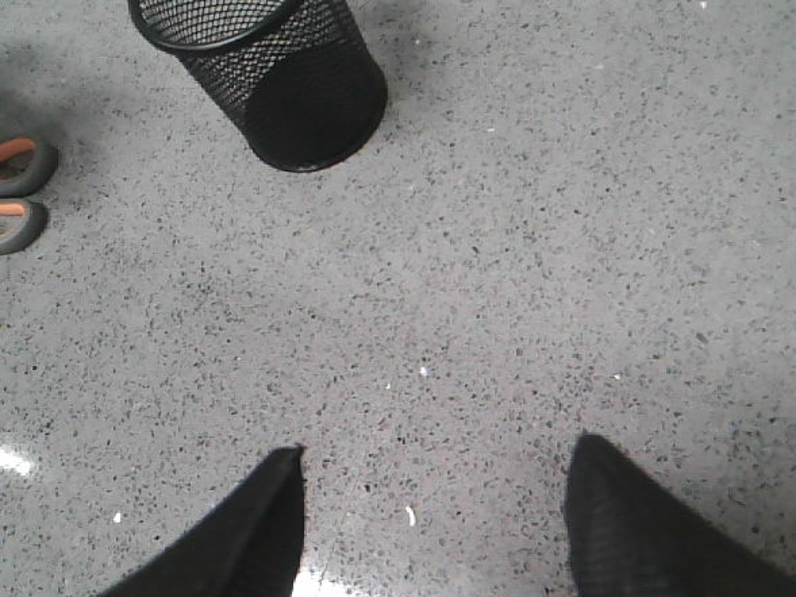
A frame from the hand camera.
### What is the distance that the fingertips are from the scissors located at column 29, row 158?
My estimate: 16 in.

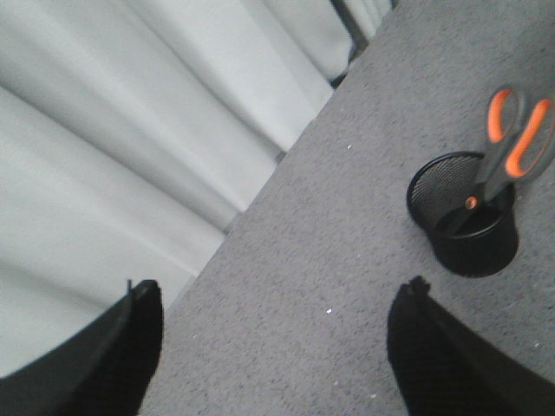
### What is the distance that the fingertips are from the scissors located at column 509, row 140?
My estimate: 12 in.

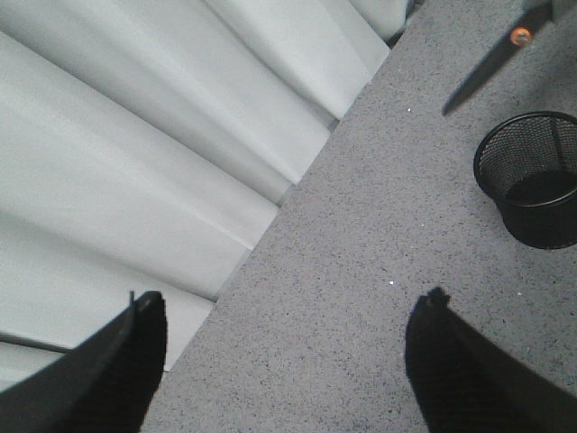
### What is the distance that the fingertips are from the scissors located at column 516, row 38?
My estimate: 10 in.

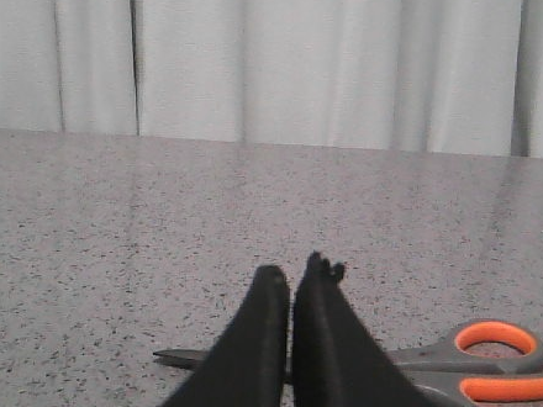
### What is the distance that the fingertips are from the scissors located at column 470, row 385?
My estimate: 7 in.

